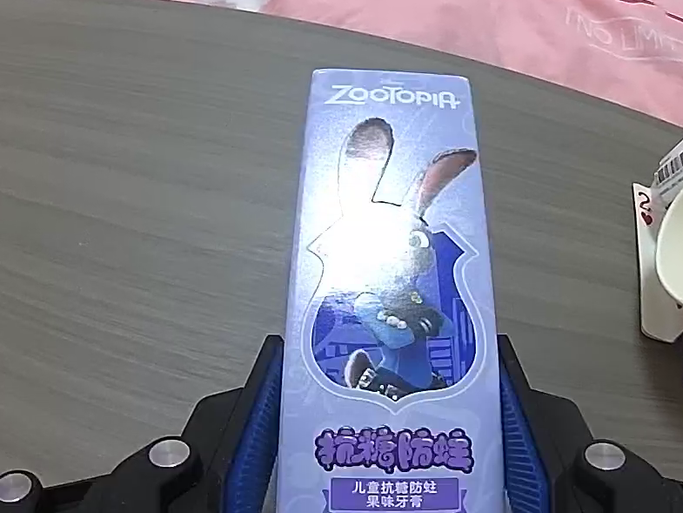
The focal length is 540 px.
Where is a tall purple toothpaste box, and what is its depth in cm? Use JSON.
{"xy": [390, 467], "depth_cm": 9.1}
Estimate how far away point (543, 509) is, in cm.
7.0
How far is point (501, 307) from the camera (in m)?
0.189
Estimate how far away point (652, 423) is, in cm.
17.0
